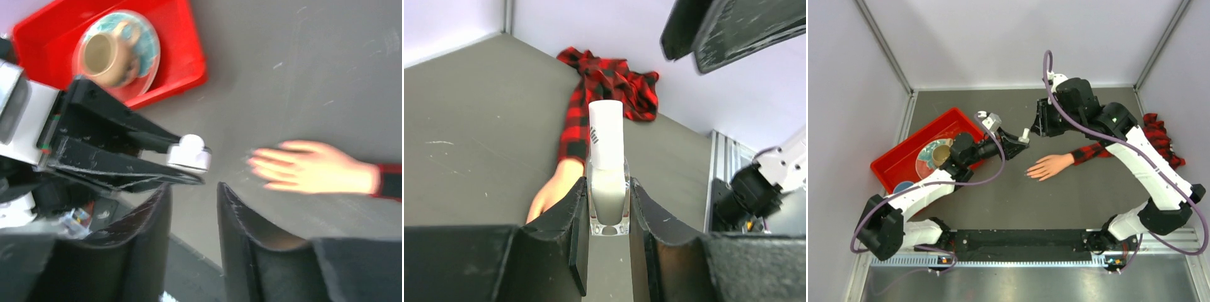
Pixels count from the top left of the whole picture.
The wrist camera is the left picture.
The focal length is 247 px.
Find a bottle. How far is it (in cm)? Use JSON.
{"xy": [192, 154], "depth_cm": 20.5}
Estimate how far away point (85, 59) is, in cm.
47.8
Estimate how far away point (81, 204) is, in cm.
55.6
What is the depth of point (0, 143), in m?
0.15
